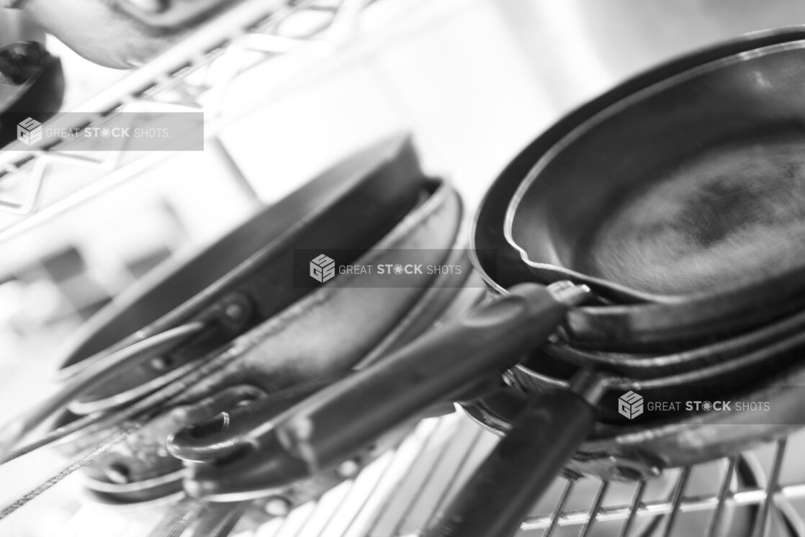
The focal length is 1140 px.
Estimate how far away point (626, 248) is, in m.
0.652
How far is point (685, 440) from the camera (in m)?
0.484
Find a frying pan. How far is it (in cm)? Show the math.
Position in the image: (296, 345)
Edge pixels: (90, 486), (461, 216)
Apparent span = sqrt((461 - 90)**2 + (486 - 216)**2) = 459 px
Physical span ~ 26.0 cm
Distance = focal length * physical span / apparent span = 1140 * 26.0 / 459 = 64.6 cm
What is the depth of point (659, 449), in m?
0.491
